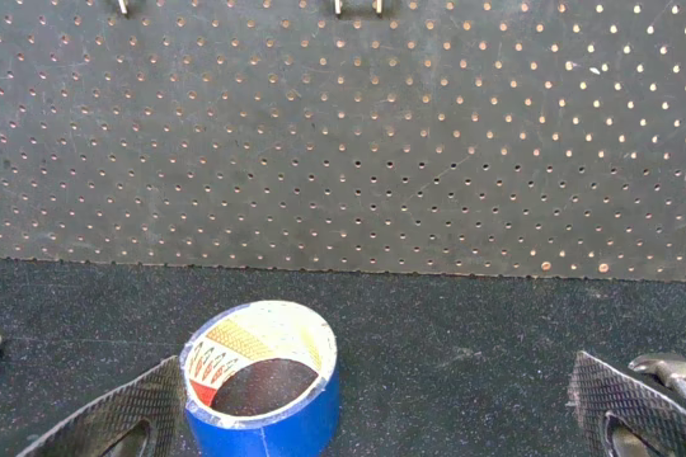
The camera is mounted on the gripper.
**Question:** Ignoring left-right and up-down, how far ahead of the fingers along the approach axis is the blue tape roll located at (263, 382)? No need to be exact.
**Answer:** 12 centimetres.

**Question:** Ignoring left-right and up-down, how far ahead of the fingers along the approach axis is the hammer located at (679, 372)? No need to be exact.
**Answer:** 12 centimetres.

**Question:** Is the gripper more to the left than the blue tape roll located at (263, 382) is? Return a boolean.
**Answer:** False

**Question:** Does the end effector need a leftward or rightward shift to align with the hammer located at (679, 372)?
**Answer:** Right.

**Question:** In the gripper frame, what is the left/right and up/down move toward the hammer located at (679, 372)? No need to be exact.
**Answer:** Right 19 centimetres and down 13 centimetres.

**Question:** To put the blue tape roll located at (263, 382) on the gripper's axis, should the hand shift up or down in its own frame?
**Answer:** Down.

